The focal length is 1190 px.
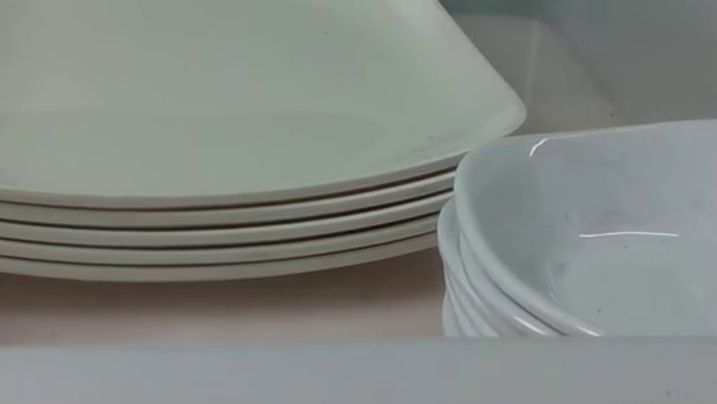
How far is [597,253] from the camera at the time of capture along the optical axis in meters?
0.337

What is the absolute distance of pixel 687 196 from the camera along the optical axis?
35.4 cm

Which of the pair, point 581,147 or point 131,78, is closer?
point 581,147

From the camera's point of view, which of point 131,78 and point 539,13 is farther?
point 539,13

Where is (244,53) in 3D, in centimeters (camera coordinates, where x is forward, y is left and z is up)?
(47.3, 4.5, 5.9)

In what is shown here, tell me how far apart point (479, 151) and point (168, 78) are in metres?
0.167

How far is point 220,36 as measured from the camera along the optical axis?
1.584 feet

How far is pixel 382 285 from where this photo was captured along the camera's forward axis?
0.384 metres

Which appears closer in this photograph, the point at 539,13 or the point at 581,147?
the point at 581,147

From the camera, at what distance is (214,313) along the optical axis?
0.365 m

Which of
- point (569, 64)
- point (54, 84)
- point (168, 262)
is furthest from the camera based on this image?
point (569, 64)

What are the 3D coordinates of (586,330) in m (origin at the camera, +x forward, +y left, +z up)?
(0.266, -0.050, -0.028)

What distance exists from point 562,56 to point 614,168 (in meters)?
0.221

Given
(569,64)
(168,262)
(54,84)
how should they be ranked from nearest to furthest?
(168,262) < (54,84) < (569,64)

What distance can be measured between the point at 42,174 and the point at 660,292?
199mm

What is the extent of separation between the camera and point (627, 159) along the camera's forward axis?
356 mm

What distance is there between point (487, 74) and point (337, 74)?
65 millimetres

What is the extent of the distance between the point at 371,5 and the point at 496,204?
0.644ft

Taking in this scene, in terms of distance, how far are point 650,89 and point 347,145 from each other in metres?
0.142

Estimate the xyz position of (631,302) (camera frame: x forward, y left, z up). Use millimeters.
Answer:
(320, -72, -27)

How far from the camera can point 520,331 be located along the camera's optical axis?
281mm

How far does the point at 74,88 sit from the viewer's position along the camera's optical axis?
0.441 m

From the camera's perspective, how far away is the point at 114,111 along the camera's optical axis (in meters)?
0.430
